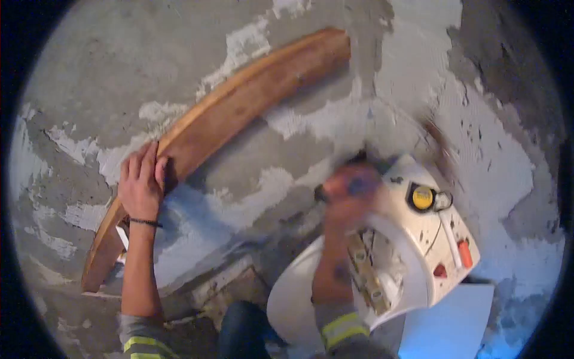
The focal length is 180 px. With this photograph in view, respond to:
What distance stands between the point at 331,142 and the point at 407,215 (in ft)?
1.215

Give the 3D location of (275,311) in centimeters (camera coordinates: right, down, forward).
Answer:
(-5.8, 46.0, 55.6)

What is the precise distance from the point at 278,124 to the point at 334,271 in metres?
0.368

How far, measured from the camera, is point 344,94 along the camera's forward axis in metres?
0.484

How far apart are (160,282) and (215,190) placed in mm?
769

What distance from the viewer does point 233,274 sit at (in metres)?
1.036

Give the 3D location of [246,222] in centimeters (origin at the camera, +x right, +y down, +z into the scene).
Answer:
(-18.5, 15.4, 73.3)

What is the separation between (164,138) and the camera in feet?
0.840

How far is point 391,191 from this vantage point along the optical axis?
1.471 ft

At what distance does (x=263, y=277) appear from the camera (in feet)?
3.344

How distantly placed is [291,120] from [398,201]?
13.94 inches

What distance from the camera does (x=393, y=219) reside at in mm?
435

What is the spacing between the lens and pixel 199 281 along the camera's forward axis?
0.958 meters

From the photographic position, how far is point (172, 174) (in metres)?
0.280

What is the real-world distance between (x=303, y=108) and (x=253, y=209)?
1.381 feet

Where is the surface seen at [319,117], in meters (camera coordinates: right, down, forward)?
(0.083, -0.196, 0.507)

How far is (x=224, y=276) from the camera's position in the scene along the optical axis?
1.026 meters
